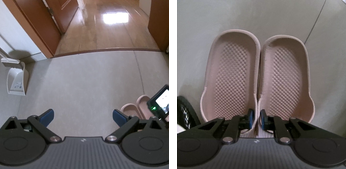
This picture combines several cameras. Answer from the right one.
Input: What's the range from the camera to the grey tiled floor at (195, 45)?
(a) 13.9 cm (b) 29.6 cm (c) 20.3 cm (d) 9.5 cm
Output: a
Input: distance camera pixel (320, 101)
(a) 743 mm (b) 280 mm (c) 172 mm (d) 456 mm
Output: c
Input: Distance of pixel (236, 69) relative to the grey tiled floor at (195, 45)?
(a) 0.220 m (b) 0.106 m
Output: b
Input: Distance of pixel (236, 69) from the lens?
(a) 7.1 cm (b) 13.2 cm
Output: b
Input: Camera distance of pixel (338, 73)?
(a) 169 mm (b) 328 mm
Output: a
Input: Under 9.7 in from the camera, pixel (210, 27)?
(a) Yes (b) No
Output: a
